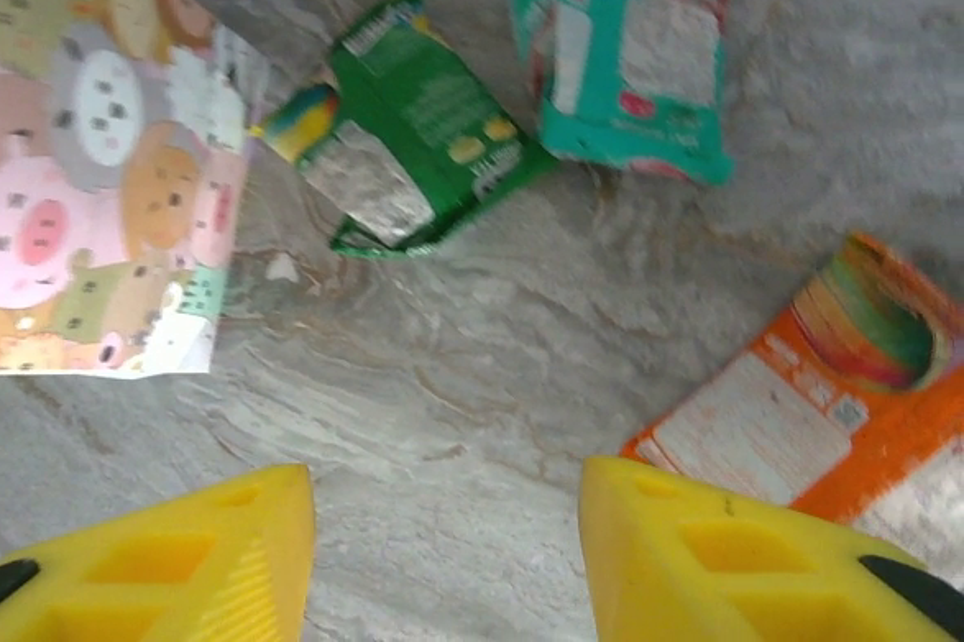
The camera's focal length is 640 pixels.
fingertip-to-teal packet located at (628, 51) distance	0.267 metres
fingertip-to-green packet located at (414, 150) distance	0.257 metres
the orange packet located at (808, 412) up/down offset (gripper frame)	down by 0.110 metres
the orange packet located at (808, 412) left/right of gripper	right
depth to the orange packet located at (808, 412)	0.275 metres
